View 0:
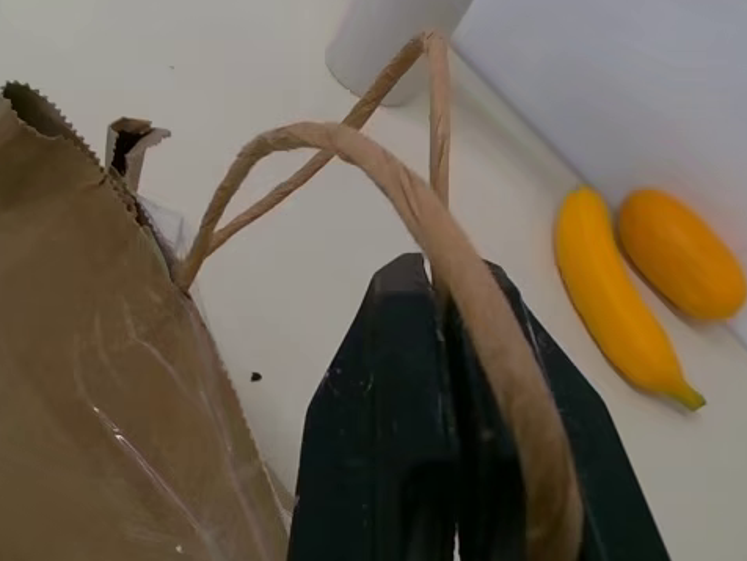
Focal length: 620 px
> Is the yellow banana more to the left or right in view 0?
right
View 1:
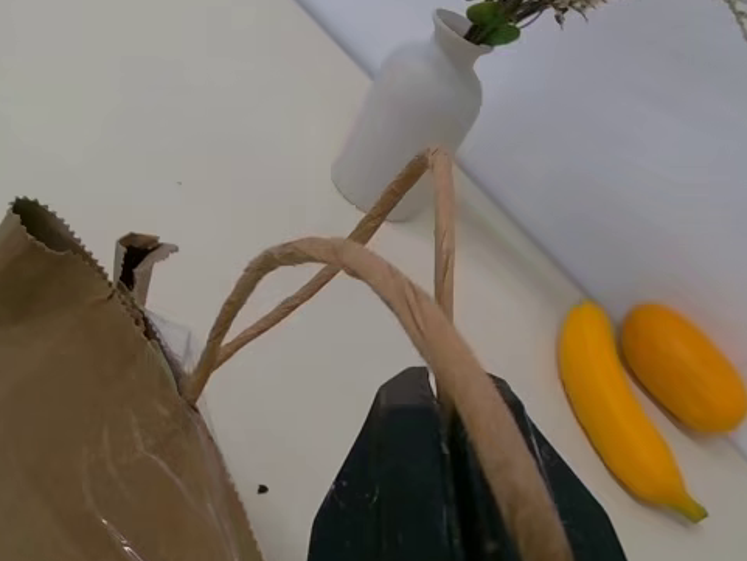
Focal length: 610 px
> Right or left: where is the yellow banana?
right
